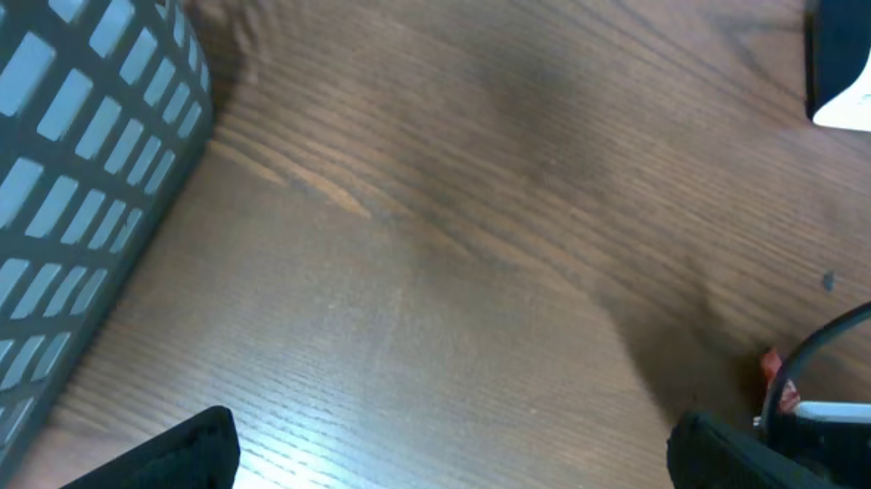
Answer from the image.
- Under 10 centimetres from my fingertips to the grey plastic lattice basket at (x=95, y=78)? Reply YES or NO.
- NO
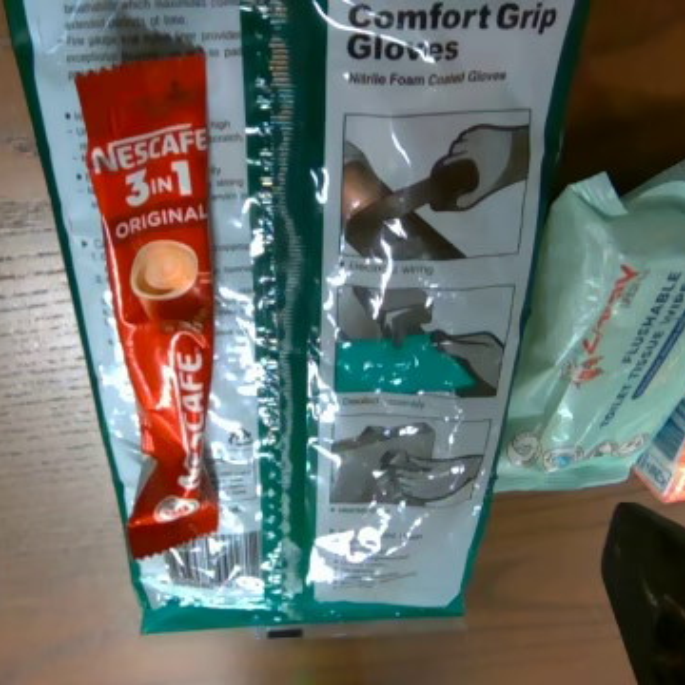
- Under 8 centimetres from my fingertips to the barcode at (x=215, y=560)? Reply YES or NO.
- NO
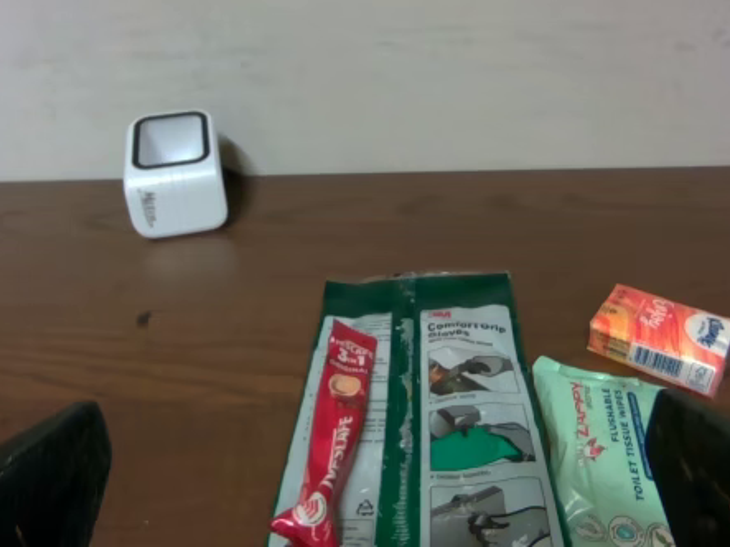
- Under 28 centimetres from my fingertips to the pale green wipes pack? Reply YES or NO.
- YES
